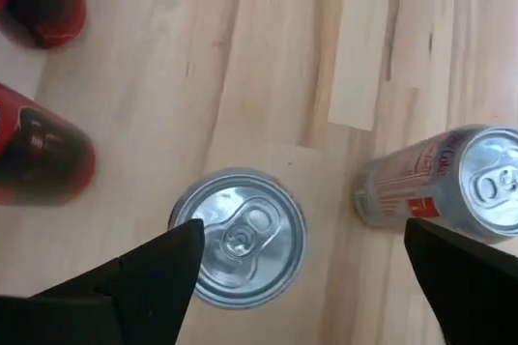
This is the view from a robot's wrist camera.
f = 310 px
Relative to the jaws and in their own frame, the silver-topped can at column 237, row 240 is 1 in left, 1 in down and 1 in forward.
